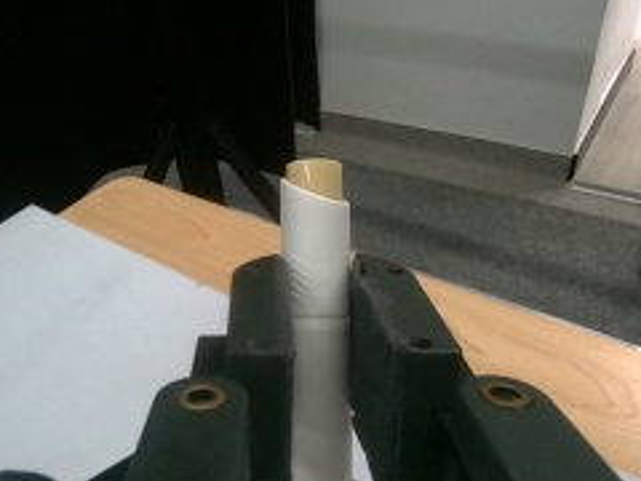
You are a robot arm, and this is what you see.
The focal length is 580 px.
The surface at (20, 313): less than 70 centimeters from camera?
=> yes
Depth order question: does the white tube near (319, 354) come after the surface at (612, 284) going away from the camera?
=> no
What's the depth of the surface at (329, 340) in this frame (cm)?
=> 9.7 centimeters
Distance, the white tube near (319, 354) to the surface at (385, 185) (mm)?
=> 1575 millimeters
